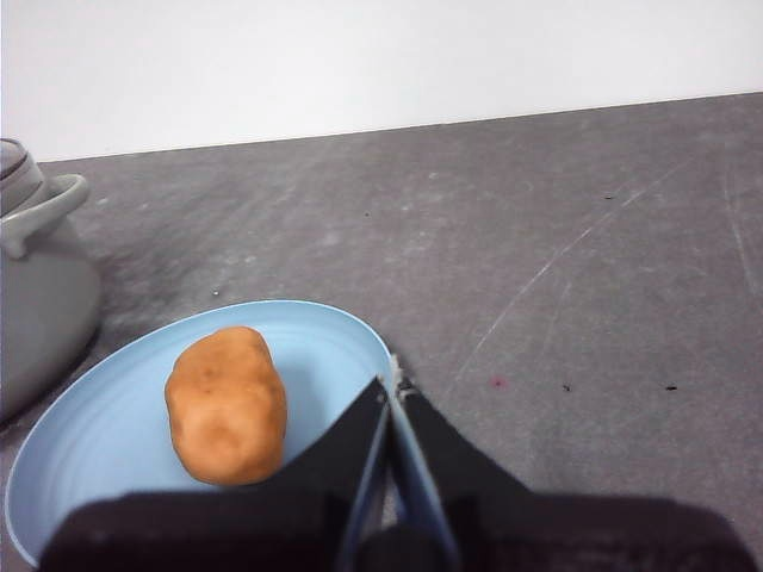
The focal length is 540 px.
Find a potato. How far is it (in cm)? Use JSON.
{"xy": [223, 390], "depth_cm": 25.1}
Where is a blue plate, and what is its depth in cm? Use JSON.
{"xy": [99, 446], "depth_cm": 30.1}
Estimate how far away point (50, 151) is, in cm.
89.8
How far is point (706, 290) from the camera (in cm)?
34.8
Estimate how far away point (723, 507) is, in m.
0.23
